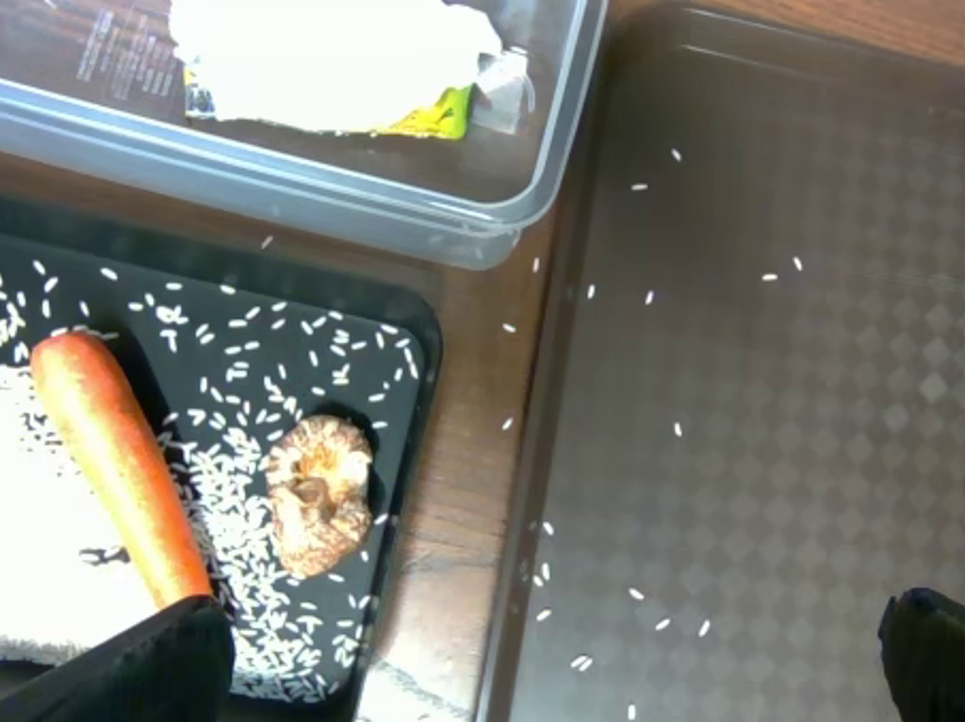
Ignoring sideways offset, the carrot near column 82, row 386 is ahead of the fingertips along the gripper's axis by 167mm.
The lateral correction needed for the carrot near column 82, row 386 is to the left.
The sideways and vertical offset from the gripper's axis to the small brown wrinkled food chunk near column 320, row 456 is 97mm to the left and 79mm down.
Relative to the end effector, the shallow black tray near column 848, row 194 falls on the right.
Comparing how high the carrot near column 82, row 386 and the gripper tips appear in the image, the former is higher.
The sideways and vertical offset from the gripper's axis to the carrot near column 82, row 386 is 185mm to the left and 46mm down.
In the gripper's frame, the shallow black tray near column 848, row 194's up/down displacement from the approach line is 6mm up.
